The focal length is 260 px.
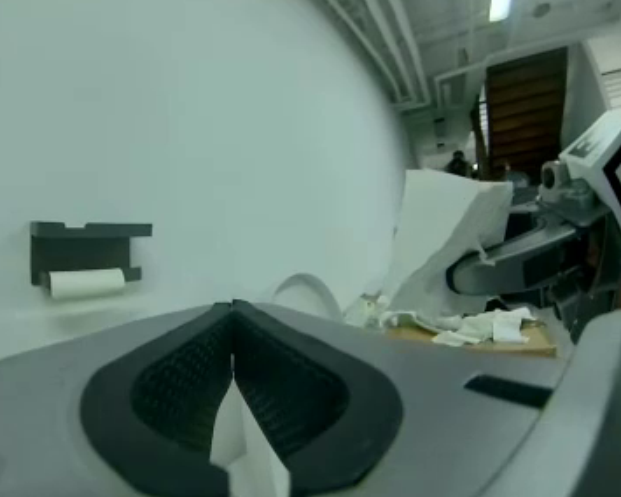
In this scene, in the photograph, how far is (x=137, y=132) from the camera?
39.3cm

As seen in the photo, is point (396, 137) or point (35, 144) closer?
point (35, 144)

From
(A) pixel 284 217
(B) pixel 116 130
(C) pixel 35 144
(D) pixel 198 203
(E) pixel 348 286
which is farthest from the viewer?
(E) pixel 348 286

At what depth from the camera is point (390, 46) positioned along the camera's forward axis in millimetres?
1996

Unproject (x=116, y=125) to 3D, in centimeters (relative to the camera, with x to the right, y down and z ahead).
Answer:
(-34.5, -21.3, 35.1)

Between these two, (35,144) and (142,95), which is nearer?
(35,144)

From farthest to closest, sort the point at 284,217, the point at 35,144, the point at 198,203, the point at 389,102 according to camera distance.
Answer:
the point at 389,102, the point at 284,217, the point at 198,203, the point at 35,144

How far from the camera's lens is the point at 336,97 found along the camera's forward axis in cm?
140.8

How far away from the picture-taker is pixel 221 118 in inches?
23.72

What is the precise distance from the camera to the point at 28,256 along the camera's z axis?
25.4cm

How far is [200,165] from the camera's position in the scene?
1.796ft

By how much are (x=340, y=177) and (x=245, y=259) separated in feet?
2.704

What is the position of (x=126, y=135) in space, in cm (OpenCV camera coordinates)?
(-33.4, -19.9, 37.4)

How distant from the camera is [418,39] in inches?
93.38

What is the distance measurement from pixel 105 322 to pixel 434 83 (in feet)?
13.489

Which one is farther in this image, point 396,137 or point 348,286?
point 396,137

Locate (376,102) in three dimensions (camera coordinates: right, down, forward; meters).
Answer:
(0.725, -1.365, 2.407)

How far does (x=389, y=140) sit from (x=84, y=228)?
9.551 ft

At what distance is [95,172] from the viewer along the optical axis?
332 mm

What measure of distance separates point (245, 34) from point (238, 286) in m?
0.819

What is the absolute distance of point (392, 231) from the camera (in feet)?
8.191

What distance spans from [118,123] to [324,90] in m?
1.174

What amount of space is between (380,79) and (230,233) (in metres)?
3.109
